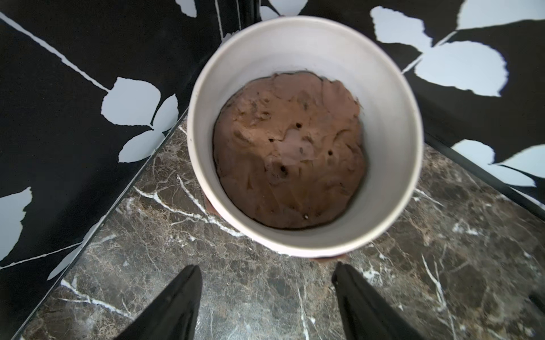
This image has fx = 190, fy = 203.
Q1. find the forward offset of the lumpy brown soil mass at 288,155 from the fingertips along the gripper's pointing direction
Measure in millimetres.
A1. 137 mm.

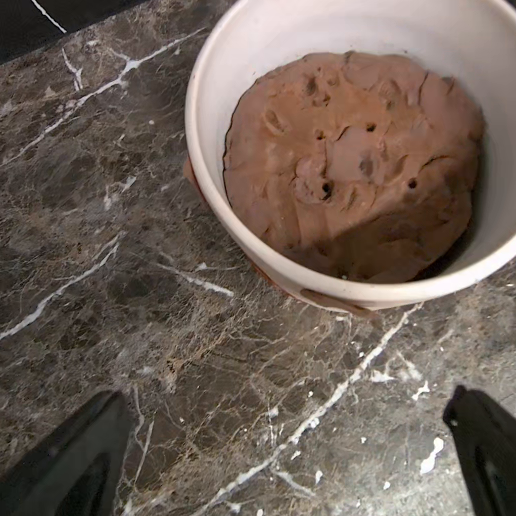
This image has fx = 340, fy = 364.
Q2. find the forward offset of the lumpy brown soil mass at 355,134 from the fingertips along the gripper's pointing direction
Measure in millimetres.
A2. 175 mm.

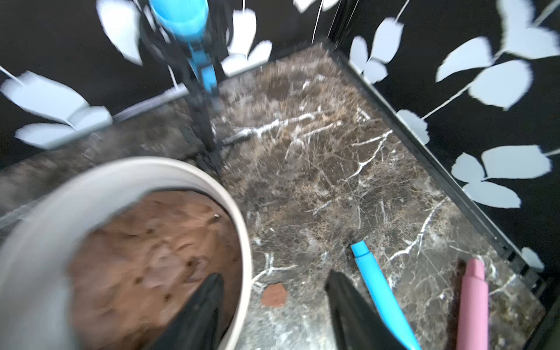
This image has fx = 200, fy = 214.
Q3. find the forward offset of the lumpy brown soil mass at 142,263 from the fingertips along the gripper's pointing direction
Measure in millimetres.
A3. 88 mm.

